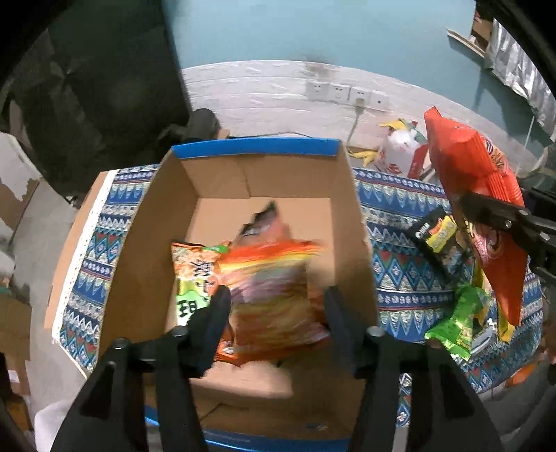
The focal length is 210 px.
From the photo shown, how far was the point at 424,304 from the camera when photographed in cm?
24.6

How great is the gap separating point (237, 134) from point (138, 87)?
0.536 m

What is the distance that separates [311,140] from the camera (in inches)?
9.09

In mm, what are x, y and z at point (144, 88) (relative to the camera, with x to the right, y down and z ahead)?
(-424, -469, 465)

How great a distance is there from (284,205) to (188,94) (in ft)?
2.592

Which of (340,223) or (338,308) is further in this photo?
(340,223)

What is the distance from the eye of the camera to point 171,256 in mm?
263

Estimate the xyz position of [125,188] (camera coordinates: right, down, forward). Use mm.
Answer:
(-318, -97, 358)

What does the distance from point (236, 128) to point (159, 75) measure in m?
0.447

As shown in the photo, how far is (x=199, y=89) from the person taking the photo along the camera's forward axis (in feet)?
2.302

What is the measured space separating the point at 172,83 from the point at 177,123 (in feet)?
0.587

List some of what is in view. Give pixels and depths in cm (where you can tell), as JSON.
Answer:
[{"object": "yellow-orange snack bag", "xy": [275, 296]}, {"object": "blue patterned cloth", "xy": [400, 278], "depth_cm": 26.1}, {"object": "cardboard box", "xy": [254, 150], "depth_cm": 25.1}, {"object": "orange-green bag", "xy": [191, 271], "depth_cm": 22.8}]

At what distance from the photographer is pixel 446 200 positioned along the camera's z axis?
322 mm

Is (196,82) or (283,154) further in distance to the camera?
(196,82)

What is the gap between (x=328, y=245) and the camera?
0.941 feet

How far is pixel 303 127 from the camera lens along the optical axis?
0.849 meters

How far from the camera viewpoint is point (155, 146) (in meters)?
0.638
